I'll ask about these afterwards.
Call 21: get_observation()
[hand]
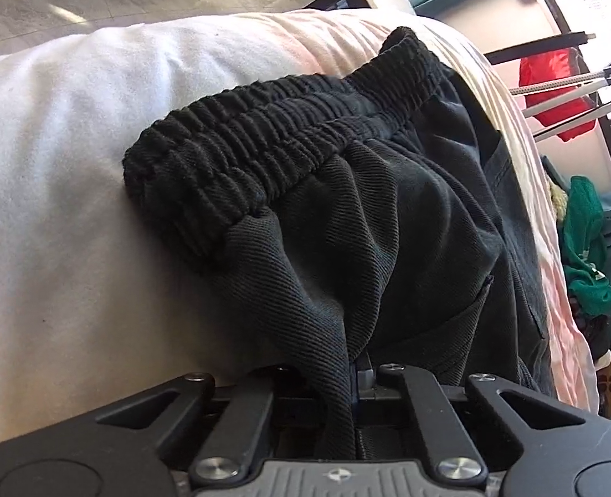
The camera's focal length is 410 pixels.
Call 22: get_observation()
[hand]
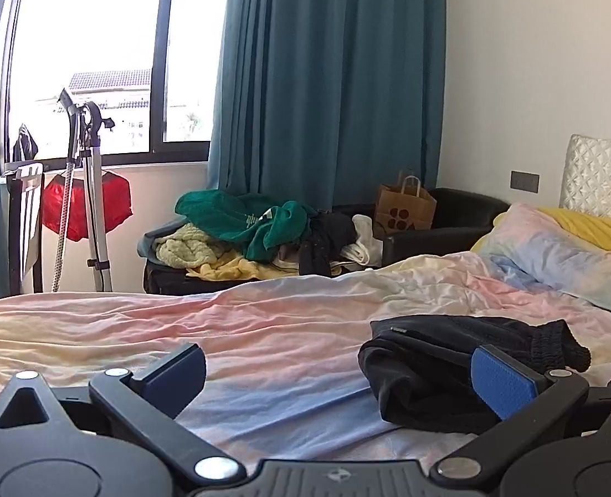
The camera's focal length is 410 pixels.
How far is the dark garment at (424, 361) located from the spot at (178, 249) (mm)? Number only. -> 1365
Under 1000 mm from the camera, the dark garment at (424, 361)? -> Yes.
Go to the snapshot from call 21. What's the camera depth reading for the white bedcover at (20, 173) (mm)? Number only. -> 130
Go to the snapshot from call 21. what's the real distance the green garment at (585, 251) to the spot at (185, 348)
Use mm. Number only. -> 1862
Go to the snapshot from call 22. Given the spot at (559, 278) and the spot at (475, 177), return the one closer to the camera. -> spot at (559, 278)
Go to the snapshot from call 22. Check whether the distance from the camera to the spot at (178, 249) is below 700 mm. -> No.
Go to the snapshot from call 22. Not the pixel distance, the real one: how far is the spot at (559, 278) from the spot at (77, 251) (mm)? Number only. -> 1947
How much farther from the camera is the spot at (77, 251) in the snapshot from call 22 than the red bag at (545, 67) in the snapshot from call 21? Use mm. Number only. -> 581
